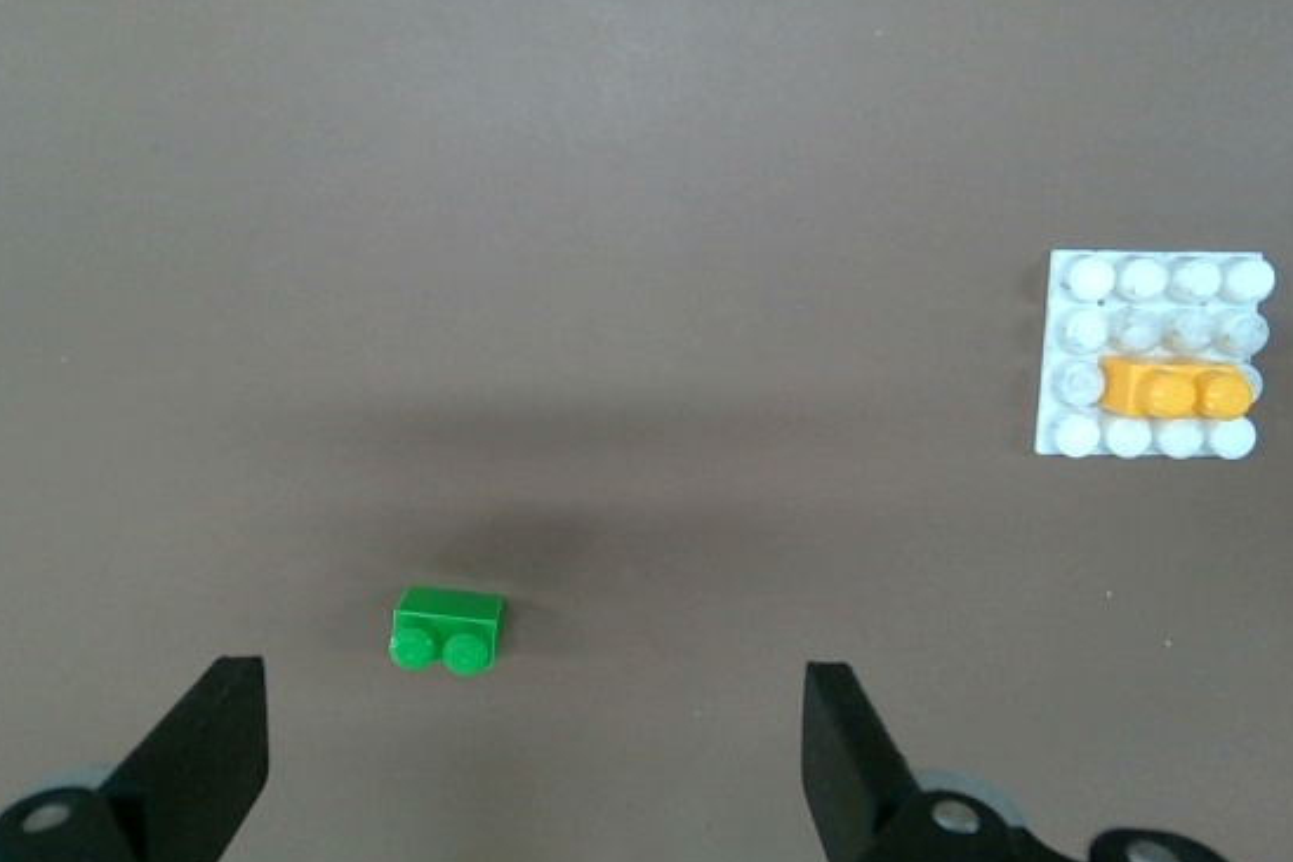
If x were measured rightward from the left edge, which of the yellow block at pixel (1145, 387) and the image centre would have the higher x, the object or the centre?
the object
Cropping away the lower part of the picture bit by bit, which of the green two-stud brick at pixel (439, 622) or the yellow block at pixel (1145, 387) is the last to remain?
the yellow block
